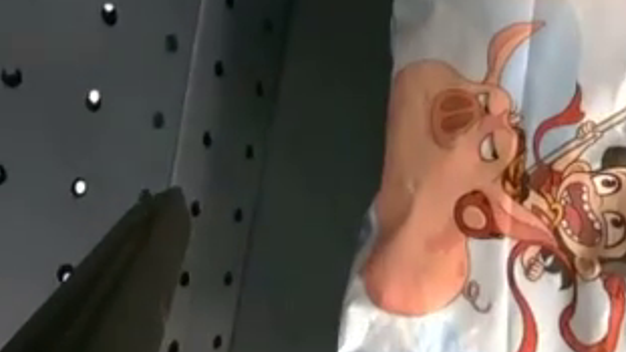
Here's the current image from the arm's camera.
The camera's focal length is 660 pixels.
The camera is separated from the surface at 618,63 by 10.7cm.
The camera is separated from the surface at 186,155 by 24.2cm.
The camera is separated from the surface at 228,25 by 25.4cm.
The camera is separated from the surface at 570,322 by 10.5cm.
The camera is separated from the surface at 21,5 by 19.1cm.
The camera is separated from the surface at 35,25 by 19.5cm.
